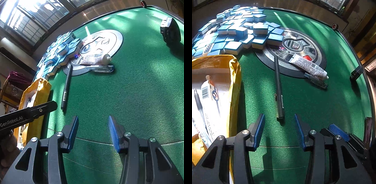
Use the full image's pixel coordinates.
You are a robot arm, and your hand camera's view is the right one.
[INFO] farther of the yellow box seen at (232, 73) and point (333, 95): point (333, 95)
[INFO] the yellow box seen at (232, 73) to the black pen seen at (279, 87) straight line (mm): 88
[INFO] the white tube seen at (308, 66) camera range (mm): 200
[INFO] the black pen seen at (279, 87) depth from viewpoint (mm): 166
[INFO] shallower of point (241, 74) and point (270, 167): point (270, 167)
[INFO] nearest pick (point (276, 29), point (242, 63)): point (242, 63)
